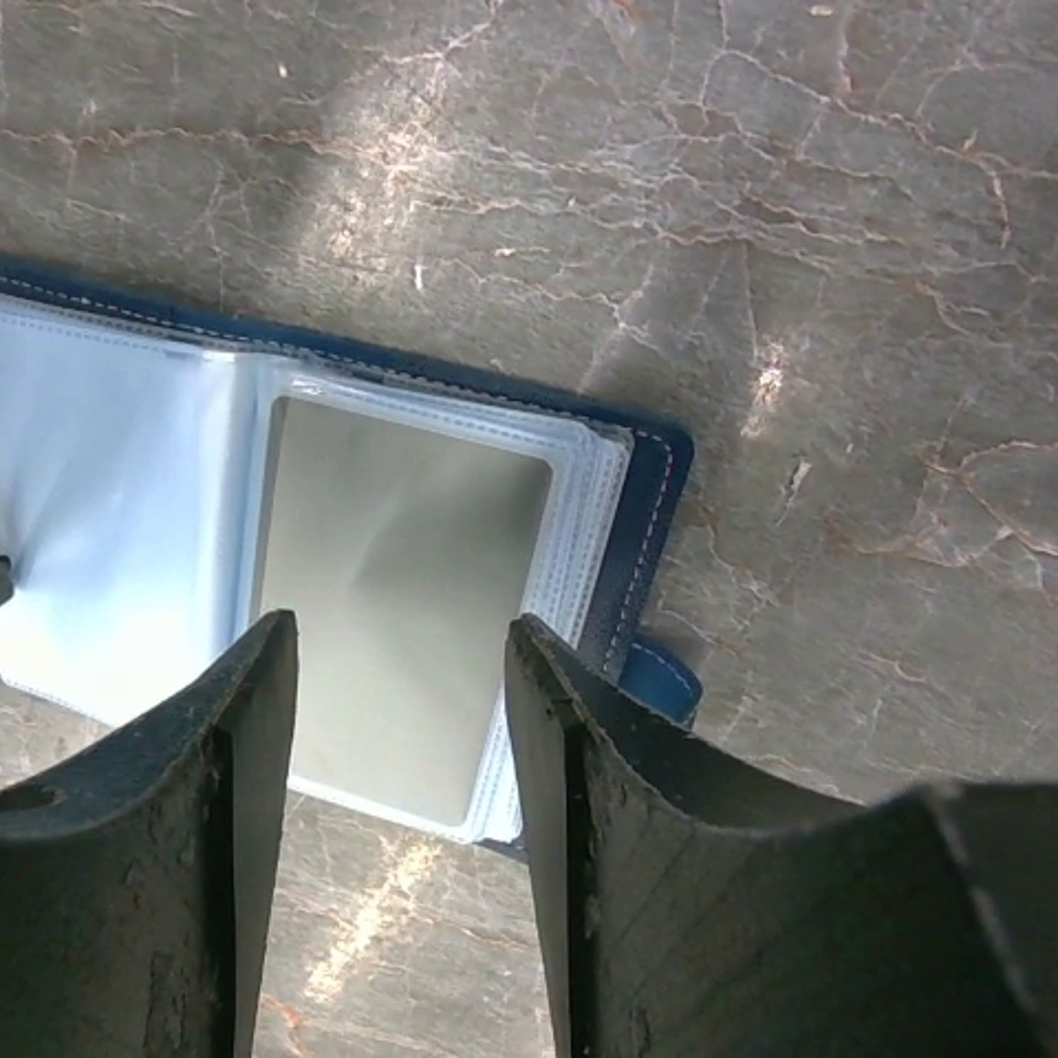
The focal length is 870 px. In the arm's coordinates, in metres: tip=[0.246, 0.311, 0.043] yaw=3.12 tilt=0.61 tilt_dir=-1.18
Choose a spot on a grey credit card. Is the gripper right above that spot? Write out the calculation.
Grey credit card: at (397, 541)
Where the gripper would land: (432, 579)
Gap right in the picture: about -0.007 m
Gap up in the picture: about 0.008 m
Picture right, in the arm's axes = (cos(yaw), sin(yaw)) = (cos(3.12), sin(3.12)) = (-1.000, 0.022)
Picture up, in the arm's axes = (-sin(yaw), cos(yaw)) = (-0.022, -1.000)
Move = gap right * picture right + gap up * picture up = -0.007 * (-1.000, 0.022) + 0.008 * (-0.022, -1.000) = (0.007, -0.008) m
Goal = tip + move = (0.246, 0.311) + (0.007, -0.008) = (0.253, 0.303) m
Distance to move = sqrt(0.007^2 + (-0.008)^2) = 0.011 m
Lined up (within 0.02 m)? 0.011 < 0.02, so yes
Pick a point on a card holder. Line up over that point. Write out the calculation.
Card holder: at (181, 472)
Where the gripper would land: (432, 579)
Gap right in the picture: about -0.052 m
Gap up in the picture: about 0.019 m
Picture right, in the arm's axes = (cos(yaw), sin(yaw)) = (cos(3.12), sin(3.12)) = (-1.000, 0.022)
Picture up, in the arm's axes = (-sin(yaw), cos(yaw)) = (-0.022, -1.000)
Move = gap right * picture right + gap up * picture up = -0.052 * (-1.000, 0.022) + 0.019 * (-0.022, -1.000) = (0.052, -0.020) m
Goal = tip + move = (0.246, 0.311) + (0.052, -0.020) = (0.298, 0.291) m
Distance to move = sqrt(0.052^2 + (-0.020)^2) = 0.056 m
Lined up before moving (within 0.02 m)? 0.056 >= 0.02, so no
